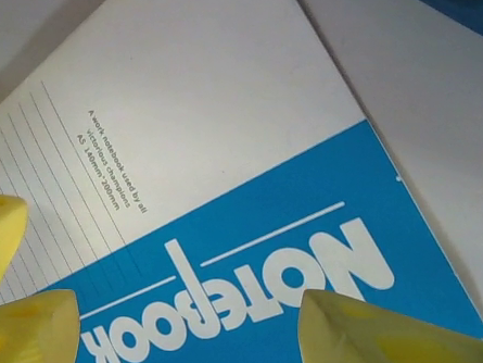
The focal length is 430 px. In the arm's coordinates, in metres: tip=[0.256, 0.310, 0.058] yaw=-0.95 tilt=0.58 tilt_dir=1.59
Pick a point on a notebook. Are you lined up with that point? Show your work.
Notebook: at (205, 176)
Going straight down, the gripper lands at: (256, 249)
Error right in the image: about -0.018 m
Error up in the image: about 0.021 m
Image right, in the arm's axes = (cos(yaw), sin(yaw)) = (cos(-0.95), sin(-0.95)) = (0.582, -0.813)
Image up, in the arm's axes = (-sin(yaw), cos(yaw)) = (0.813, 0.582)
Move = error right * image right + error up * image up = -0.018 * (0.582, -0.813) + 0.021 * (0.813, 0.582) = (0.007, 0.027) m
Goal = tip + move = (0.256, 0.310) + (0.007, 0.027) = (0.263, 0.337) m
Length of the move = sqrt(0.007^2 + 0.027^2) = 0.028 m
Lined up (within 0.02 m)? 0.028 >= 0.02, so no
